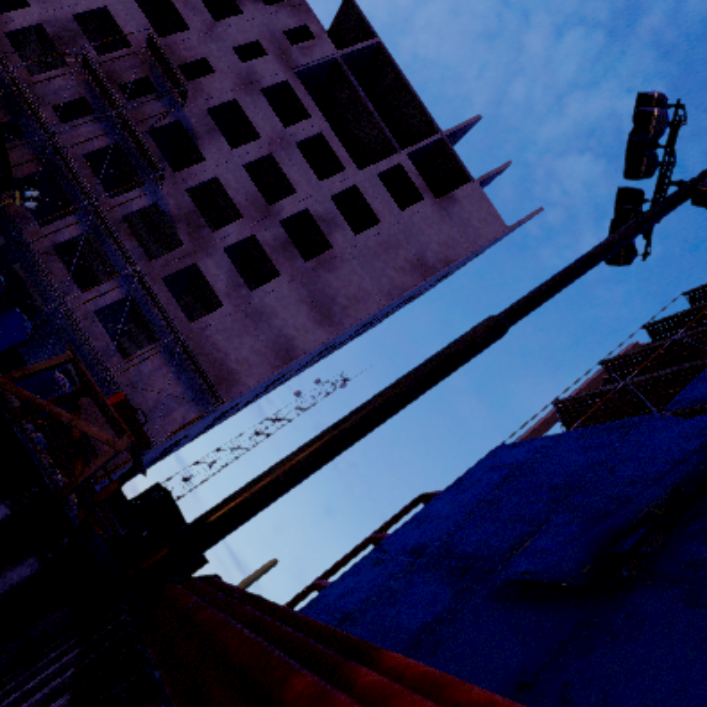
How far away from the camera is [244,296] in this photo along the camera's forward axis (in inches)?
1247

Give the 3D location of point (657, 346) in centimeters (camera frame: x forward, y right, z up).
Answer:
(2776, 1347, 23)

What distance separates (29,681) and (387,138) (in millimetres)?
39929

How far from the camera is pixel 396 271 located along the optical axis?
3649 cm

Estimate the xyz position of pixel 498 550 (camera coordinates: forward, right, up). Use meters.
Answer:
(16.38, 3.96, -5.55)

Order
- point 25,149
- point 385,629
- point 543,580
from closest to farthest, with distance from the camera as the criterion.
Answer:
point 543,580, point 385,629, point 25,149

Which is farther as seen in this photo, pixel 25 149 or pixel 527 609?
pixel 25 149

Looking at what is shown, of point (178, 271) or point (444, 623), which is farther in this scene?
point (178, 271)

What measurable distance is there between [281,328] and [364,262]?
7.16 metres

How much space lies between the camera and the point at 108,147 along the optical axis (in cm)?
3099

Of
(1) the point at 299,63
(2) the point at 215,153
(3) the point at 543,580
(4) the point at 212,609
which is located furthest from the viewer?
(1) the point at 299,63

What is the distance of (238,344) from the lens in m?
30.7

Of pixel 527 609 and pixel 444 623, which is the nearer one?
pixel 527 609

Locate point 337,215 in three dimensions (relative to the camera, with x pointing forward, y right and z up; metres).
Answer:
(35.81, -1.20, 8.38)

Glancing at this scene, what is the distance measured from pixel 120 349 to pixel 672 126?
120 ft

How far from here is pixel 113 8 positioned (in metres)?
33.3

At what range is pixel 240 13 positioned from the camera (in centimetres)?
3739

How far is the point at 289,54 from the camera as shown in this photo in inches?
1487

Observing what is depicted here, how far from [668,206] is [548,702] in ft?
27.8

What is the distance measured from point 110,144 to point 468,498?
2611 centimetres

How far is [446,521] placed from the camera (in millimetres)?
20787

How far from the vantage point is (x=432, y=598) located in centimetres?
1577

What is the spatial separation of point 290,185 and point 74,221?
42.2 feet
